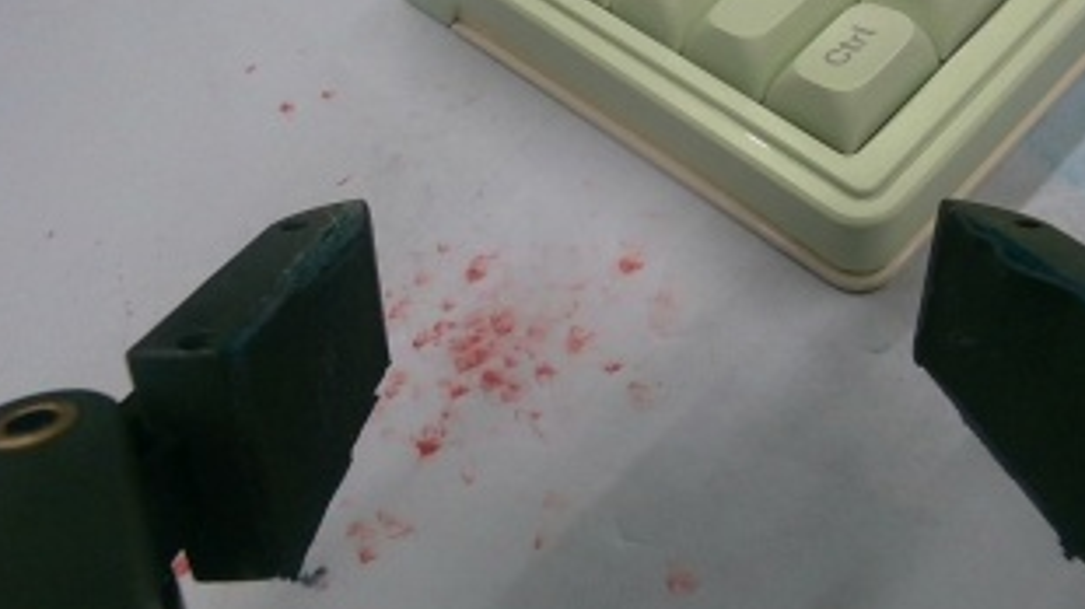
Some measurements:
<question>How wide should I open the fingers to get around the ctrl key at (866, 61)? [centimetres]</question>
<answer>1.6 centimetres.</answer>
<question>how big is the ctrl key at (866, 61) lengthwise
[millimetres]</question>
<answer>23 millimetres.</answer>
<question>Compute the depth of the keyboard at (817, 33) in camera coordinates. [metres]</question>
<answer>0.125 metres.</answer>
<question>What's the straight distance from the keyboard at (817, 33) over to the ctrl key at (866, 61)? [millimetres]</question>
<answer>13 millimetres.</answer>
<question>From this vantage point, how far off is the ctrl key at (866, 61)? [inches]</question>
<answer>4.6 inches.</answer>
